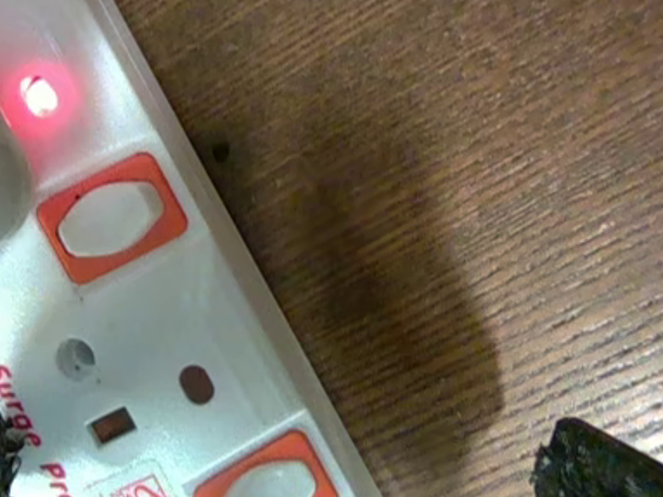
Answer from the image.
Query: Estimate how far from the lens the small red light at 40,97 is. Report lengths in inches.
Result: 3.5
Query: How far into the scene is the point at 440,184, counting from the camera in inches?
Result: 4.4
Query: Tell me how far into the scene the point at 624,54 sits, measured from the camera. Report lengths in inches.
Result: 4.2
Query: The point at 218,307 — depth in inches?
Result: 3.7
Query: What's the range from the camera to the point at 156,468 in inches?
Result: 3.7
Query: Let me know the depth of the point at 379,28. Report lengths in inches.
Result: 4.3
